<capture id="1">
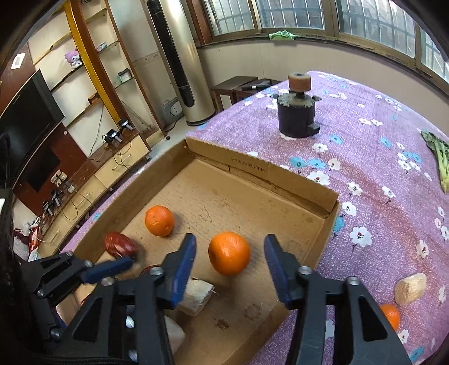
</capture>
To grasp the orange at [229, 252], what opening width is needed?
32mm.
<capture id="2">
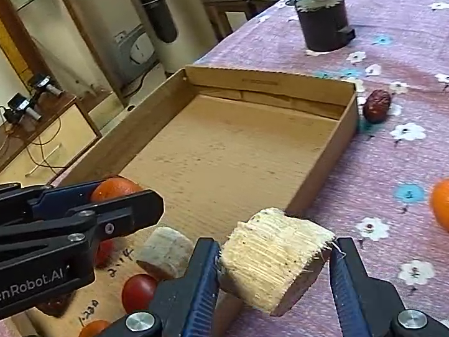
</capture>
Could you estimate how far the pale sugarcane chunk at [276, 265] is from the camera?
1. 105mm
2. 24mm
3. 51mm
1.
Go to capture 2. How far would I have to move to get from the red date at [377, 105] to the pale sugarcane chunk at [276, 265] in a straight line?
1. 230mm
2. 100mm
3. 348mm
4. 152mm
1.
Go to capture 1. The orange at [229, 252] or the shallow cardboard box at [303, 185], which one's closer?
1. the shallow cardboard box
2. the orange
2.
